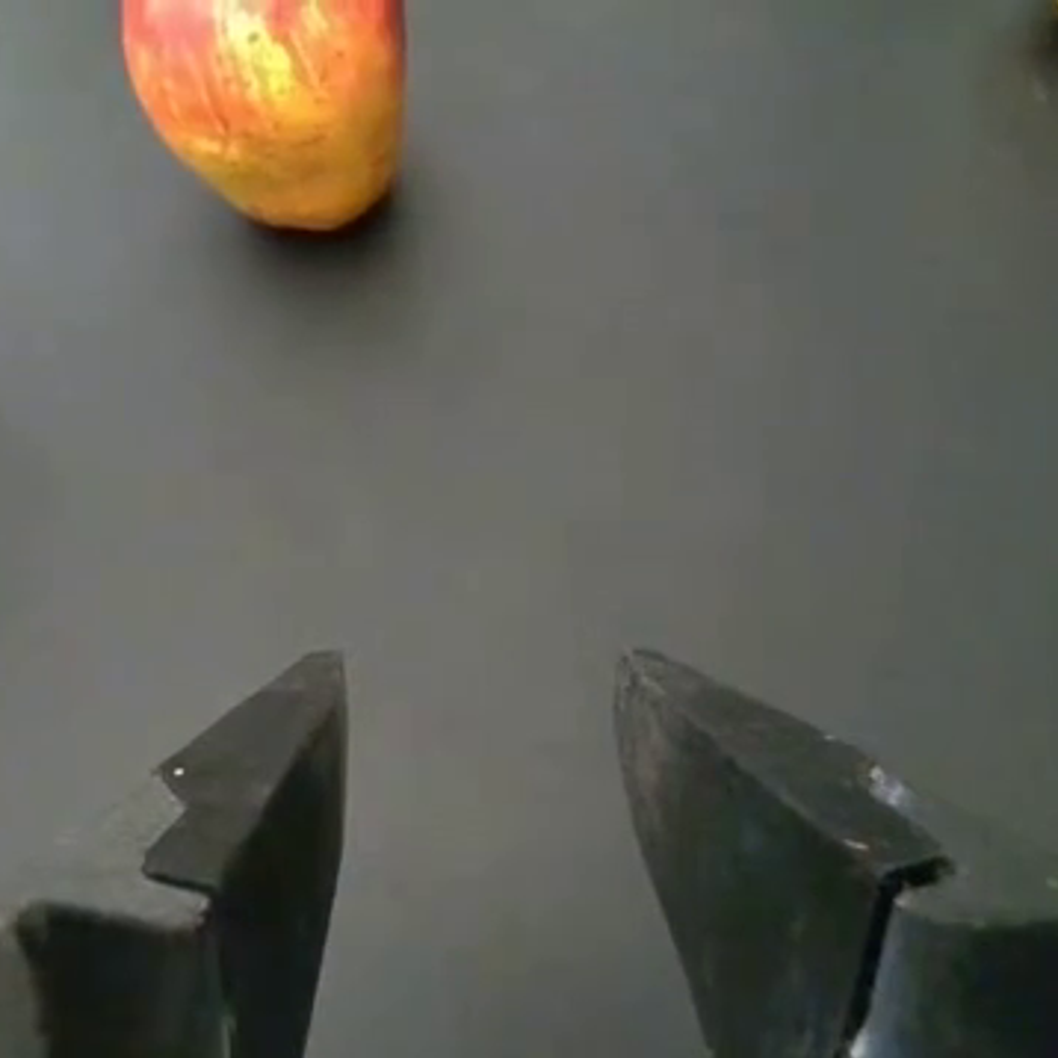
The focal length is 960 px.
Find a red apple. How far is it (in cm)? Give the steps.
Location: (270, 75)
Edges: (146, 115), (400, 115)
Apparent span = 400 − 146 = 254 px
Real span ≈ 6.8 cm
Depth = focal length × real span / apparent span = 960 × 6.8 / 254 = 25.7 cm
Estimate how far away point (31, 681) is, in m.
0.245
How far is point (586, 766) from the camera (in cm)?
22.1
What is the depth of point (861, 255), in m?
0.274
